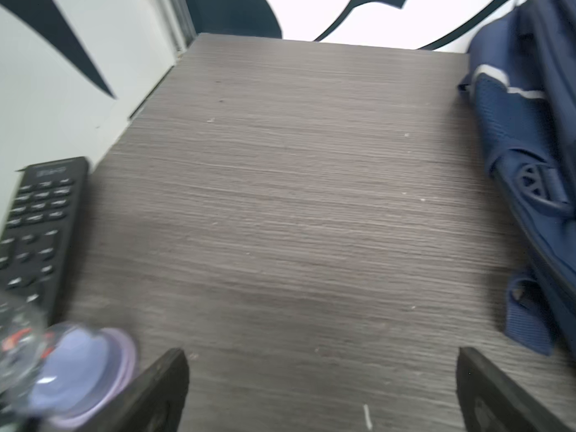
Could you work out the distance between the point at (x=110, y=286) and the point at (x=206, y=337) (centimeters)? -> Around 7.8 cm.
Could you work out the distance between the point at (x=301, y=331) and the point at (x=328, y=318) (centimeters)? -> Around 1.8 cm.
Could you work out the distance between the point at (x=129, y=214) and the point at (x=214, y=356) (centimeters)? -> Around 13.3 cm.
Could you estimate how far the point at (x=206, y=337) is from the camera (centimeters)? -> Around 17.7 cm.
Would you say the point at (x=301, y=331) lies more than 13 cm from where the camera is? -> Yes.
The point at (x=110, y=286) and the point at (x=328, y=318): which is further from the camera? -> The point at (x=110, y=286).
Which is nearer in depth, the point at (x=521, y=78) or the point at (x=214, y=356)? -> The point at (x=214, y=356).
